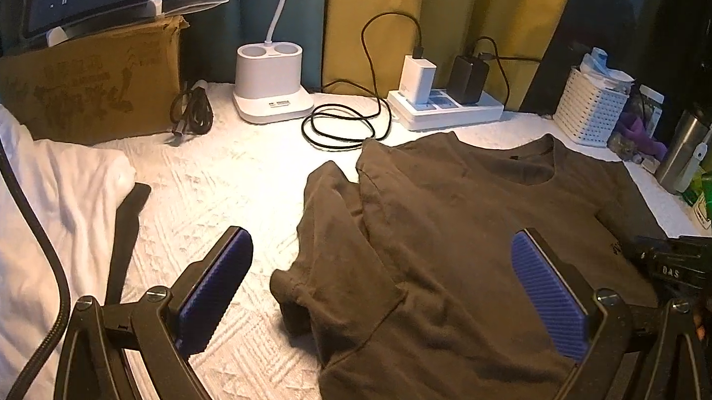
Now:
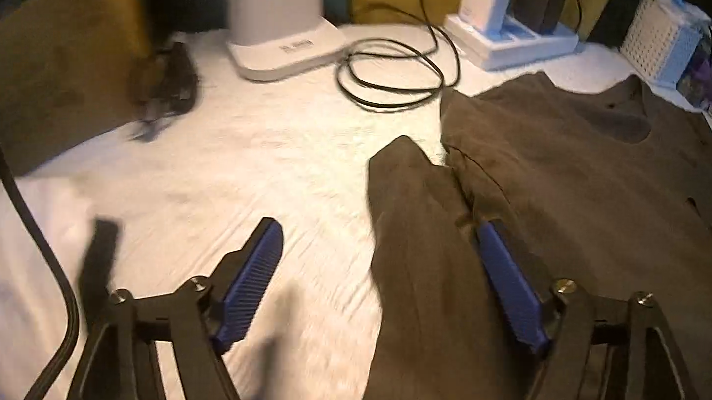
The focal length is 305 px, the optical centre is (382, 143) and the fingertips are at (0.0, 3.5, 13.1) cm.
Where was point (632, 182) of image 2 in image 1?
[516, 211]
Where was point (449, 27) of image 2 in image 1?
[390, 99]
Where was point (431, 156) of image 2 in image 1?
[351, 179]
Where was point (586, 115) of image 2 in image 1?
[486, 163]
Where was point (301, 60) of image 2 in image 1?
[281, 112]
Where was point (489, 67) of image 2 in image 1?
[414, 129]
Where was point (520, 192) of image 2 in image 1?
[405, 209]
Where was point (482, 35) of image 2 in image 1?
[411, 105]
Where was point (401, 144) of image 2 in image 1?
[329, 166]
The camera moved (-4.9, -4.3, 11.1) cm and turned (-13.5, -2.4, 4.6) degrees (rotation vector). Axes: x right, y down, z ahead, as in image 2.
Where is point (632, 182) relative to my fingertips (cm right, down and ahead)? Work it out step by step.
In image 1: (516, 211)
Lens distortion: too large to triangulate
Estimated depth ≈ 18.5 cm
Right of the camera ≈ 20.4 cm
Down from the camera ≈ 3.2 cm
Offset = (right, down, depth) - fingertips = (20.4, 3.2, 18.5) - (0.0, 3.5, 13.1) = (20.4, -0.3, 5.4) cm
Is that point where the fingertips would close? no
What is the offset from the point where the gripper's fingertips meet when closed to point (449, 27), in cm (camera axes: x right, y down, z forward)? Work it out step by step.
In image 1: (390, 99)
Lens distortion: too large to triangulate
Estimated depth ≈ 29.5 cm
Right of the camera ≈ 7.0 cm
Down from the camera ≈ -12.0 cm
Offset = (right, down, depth) - fingertips = (7.0, -12.0, 29.5) - (0.0, 3.5, 13.1) = (7.0, -15.5, 16.4) cm
Is that point where the fingertips would close? no
